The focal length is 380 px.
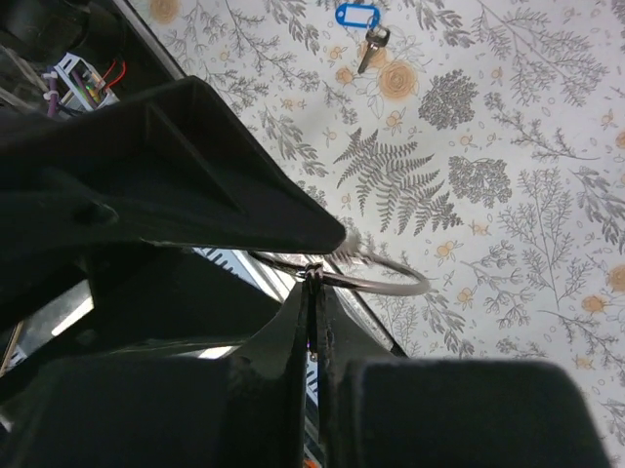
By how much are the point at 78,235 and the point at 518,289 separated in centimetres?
43.3

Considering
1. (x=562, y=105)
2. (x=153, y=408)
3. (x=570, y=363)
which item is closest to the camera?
(x=153, y=408)

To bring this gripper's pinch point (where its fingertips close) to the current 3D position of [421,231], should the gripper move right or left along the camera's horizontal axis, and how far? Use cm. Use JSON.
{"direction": "right", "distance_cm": 11.9}

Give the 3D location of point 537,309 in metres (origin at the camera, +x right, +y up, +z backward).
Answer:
(0.245, -0.079, -0.419)

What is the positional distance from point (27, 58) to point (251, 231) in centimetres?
37.8

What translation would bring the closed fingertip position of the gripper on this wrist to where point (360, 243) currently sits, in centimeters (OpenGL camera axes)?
(5.3, 1.3, -29.7)

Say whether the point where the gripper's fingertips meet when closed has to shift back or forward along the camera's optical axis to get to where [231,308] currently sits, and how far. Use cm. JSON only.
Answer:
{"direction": "forward", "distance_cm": 3.2}

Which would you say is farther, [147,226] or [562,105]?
[562,105]

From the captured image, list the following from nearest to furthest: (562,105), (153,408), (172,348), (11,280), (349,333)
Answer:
1. (153,408)
2. (349,333)
3. (11,280)
4. (172,348)
5. (562,105)

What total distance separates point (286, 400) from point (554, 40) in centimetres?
46.2

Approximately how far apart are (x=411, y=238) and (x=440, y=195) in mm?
57

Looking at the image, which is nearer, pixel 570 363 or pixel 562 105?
pixel 562 105

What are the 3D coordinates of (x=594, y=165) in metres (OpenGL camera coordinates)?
(0.285, 0.075, -0.386)

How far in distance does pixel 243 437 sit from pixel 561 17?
18.96 inches

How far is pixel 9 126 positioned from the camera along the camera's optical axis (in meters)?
0.094

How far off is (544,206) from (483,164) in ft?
0.253

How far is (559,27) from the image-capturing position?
37.4 cm

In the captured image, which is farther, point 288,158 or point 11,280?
point 288,158

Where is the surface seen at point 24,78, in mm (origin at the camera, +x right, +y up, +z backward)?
(-390, 214, -506)

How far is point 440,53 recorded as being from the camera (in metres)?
0.398

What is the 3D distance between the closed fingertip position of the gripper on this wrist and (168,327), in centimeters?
6.9

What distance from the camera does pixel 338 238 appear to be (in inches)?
5.28

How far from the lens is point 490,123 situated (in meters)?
0.399

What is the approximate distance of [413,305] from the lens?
1.461ft

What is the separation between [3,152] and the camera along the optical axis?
0.286 feet

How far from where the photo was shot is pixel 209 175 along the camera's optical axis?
0.121 metres

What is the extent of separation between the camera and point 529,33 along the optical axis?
0.380m
